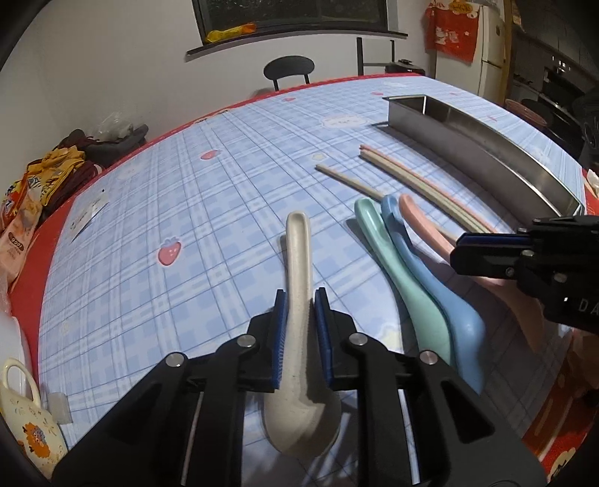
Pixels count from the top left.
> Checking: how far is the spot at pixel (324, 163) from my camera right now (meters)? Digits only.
0.227
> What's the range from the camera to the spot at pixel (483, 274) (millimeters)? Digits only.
96
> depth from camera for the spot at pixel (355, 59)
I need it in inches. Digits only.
45.5
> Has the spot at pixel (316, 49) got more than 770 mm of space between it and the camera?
Yep
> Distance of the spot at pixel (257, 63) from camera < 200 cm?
Yep
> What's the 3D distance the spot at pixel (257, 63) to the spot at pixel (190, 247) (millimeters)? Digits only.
1213
